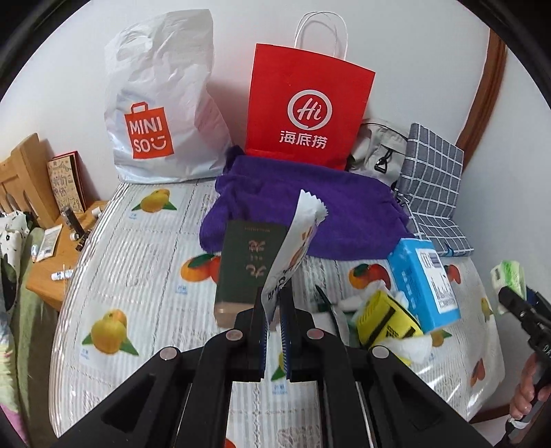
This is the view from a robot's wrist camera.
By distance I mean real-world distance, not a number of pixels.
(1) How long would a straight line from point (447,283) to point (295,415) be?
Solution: Around 0.303 metres.
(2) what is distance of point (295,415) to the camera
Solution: Looks like 0.176 metres.
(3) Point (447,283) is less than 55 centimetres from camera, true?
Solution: Yes.
